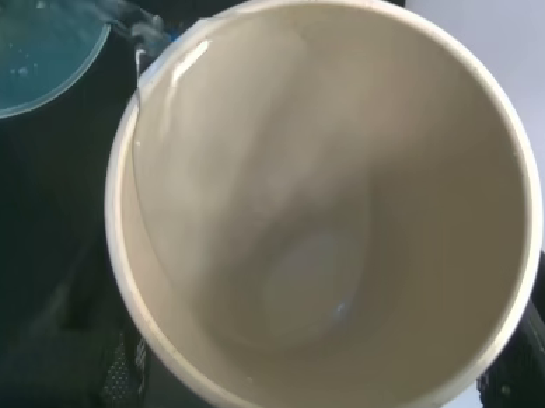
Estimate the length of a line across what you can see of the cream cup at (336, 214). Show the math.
Physical size ≈ 7.1 cm
Endpoints: (107, 214), (541, 214)
Size in the image = 541 − 107 = 434 px
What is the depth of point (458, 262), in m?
0.092
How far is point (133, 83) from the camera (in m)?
0.254
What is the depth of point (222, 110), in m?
0.100
